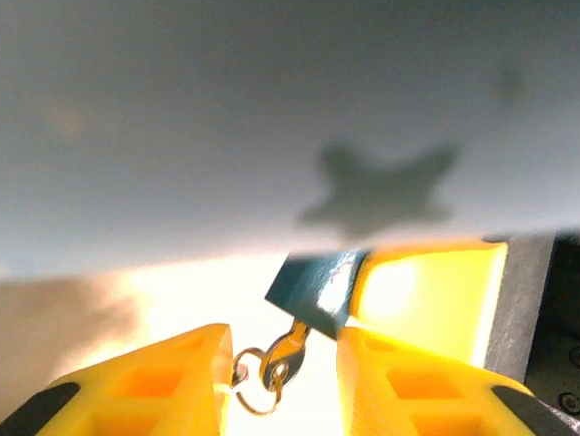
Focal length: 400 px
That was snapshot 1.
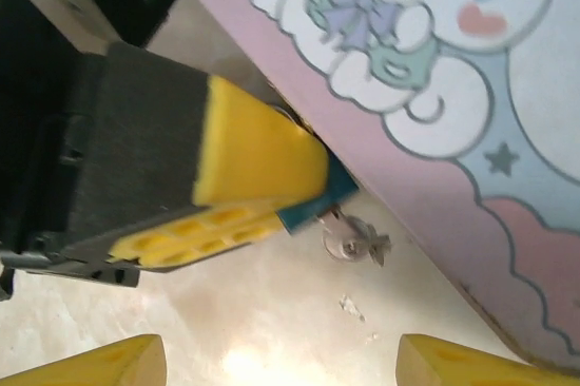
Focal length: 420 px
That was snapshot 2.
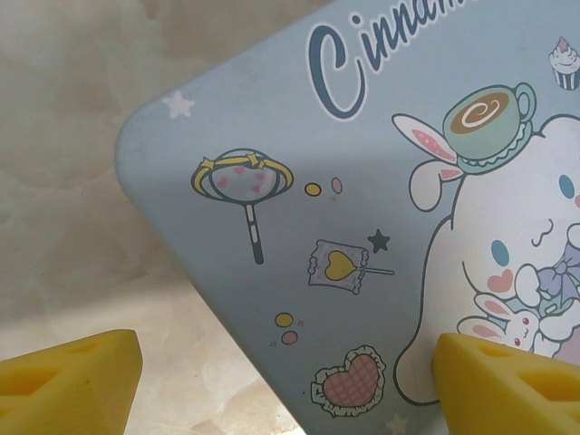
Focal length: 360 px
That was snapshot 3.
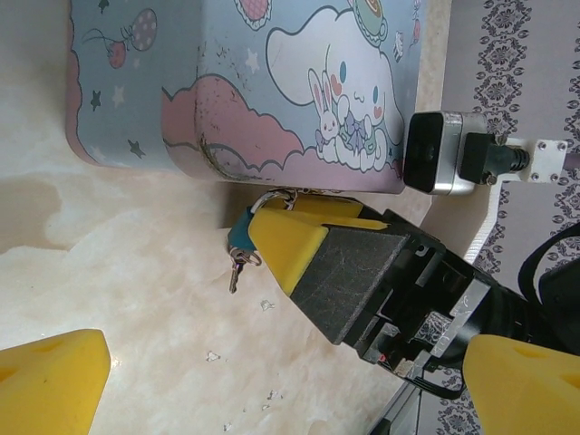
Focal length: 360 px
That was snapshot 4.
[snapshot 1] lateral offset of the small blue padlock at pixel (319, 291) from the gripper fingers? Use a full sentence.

To be in line with the small blue padlock at pixel (319, 291), the fingertips should slide 0.007 m right.

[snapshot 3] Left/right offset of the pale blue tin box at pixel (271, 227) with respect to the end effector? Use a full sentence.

The off-center distance of the pale blue tin box at pixel (271, 227) from the gripper centerline is 0.004 m left.

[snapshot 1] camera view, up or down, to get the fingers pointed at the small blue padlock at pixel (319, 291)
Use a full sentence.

In the gripper's camera frame, the direction toward the small blue padlock at pixel (319, 291) is up.

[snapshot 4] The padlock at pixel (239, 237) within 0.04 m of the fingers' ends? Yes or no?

No.

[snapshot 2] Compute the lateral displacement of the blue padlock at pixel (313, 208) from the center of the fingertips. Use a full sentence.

Centering the tool tip on the blue padlock at pixel (313, 208) calls for a sideways translation of 0.009 m right.

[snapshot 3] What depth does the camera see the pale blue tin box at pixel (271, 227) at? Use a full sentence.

The estimated depth of the pale blue tin box at pixel (271, 227) from the camera is 0.082 m.

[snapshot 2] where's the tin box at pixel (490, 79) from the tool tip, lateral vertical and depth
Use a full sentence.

The arm brings its fingertips to the tin box at pixel (490, 79) by translating the gripper 0.039 m right, 0.059 m up and 0.010 m forward.

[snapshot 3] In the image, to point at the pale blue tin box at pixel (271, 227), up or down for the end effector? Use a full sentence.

From the wrist cam's viewpoint, getting the tool on the pale blue tin box at pixel (271, 227) means going up.

